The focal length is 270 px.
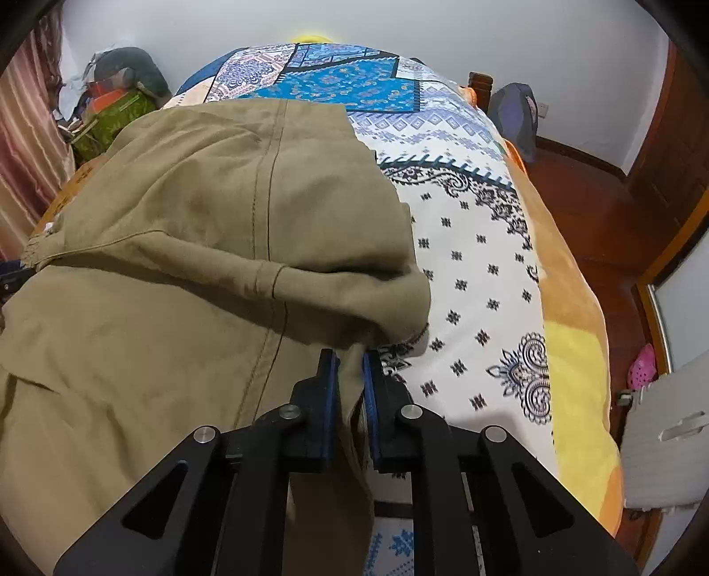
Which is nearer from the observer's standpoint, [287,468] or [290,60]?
[287,468]

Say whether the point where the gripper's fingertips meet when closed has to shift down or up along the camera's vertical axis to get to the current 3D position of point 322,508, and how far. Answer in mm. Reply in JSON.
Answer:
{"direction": "down", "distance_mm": 42}

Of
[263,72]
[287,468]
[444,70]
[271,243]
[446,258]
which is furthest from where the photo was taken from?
[444,70]

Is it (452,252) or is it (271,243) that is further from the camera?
(452,252)

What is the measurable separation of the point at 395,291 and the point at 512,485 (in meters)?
0.082

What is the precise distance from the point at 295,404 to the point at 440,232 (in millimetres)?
126

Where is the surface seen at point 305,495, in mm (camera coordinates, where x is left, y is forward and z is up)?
(15, 78, -72)

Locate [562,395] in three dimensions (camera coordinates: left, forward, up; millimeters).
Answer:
(-108, 98, -51)

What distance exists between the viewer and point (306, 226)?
0.368 feet

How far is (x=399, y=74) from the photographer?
307mm

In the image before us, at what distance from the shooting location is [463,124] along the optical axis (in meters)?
0.219

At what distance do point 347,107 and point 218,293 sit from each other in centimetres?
26.1

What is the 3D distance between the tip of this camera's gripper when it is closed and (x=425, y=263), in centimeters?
7.0

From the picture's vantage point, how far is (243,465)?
53 mm

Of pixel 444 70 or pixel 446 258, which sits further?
pixel 444 70

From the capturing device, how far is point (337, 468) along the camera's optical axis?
0.084 meters

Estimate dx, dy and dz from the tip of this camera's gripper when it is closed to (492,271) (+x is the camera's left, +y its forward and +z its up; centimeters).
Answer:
(-8.1, 0.9, 4.9)

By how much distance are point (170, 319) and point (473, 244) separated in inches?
6.63

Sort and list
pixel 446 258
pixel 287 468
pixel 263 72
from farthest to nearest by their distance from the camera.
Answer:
pixel 263 72 > pixel 446 258 > pixel 287 468

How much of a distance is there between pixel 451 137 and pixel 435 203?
95mm

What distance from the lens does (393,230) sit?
11.0 centimetres

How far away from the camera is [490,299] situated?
12.9 cm

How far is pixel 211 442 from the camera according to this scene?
0.194ft

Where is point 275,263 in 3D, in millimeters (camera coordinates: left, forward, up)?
(29, 109, 12)

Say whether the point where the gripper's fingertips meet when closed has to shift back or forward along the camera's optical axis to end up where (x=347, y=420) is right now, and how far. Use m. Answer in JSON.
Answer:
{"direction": "back", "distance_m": 0.037}

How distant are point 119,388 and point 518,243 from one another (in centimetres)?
23.4

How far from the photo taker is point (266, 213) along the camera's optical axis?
0.114 metres
